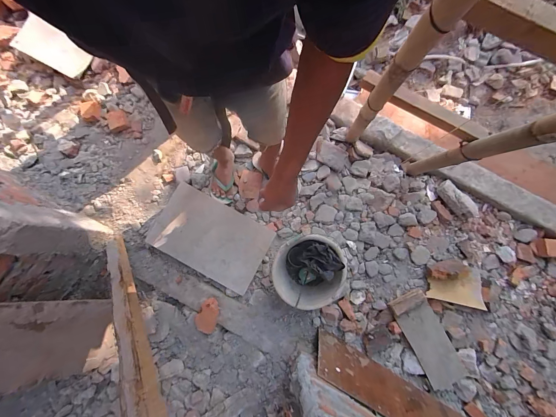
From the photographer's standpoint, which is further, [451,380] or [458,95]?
[458,95]

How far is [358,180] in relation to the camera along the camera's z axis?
50.33 inches

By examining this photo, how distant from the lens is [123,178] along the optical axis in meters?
1.231

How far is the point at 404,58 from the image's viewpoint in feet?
1.964

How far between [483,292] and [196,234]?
4.071ft

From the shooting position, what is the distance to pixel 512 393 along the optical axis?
1.071m

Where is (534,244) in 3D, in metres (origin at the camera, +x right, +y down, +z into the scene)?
(1.132, 0.157, 1.197)

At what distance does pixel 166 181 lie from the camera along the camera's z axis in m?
1.240

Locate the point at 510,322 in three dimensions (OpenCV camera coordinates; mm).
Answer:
(967, 473, 1129)

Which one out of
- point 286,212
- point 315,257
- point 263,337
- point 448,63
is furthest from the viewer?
point 448,63

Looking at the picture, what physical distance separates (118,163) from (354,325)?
1.267m

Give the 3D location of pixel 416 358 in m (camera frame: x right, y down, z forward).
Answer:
(0.562, 0.608, 1.102)

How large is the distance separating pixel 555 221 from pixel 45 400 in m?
2.223

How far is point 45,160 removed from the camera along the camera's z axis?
1217mm

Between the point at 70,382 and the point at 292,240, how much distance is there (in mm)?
1054

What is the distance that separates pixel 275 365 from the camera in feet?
3.537

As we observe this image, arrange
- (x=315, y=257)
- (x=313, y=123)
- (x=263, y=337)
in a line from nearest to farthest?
(x=313, y=123) < (x=315, y=257) < (x=263, y=337)

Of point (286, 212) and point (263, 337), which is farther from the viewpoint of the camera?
point (286, 212)

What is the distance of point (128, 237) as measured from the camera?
1171mm

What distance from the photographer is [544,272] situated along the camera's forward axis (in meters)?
1.183

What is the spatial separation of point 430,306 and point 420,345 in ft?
0.532

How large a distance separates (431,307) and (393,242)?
0.301m
